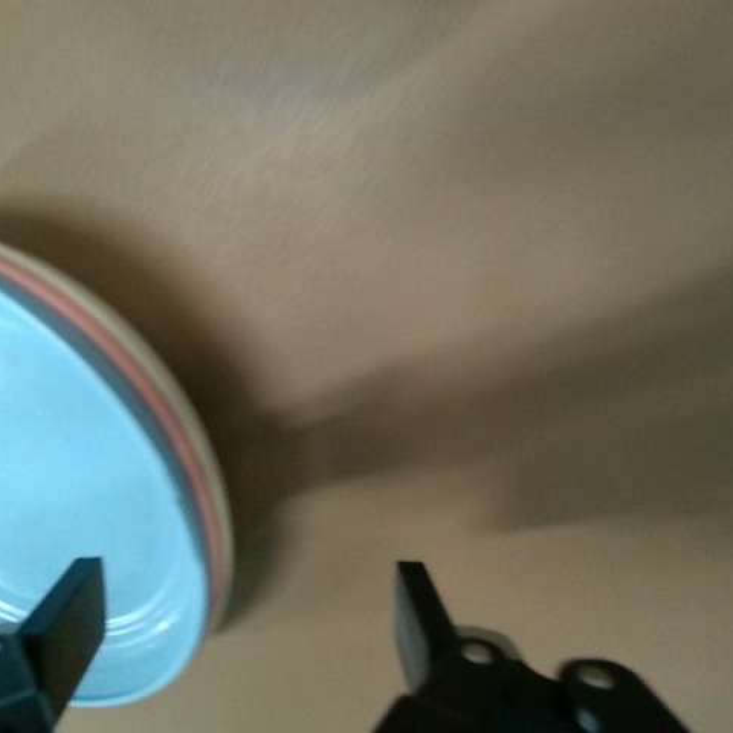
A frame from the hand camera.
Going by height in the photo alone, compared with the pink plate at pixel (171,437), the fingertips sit lower.
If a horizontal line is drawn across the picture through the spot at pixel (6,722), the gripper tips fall above it.
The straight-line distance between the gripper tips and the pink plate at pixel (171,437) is 2 inches.
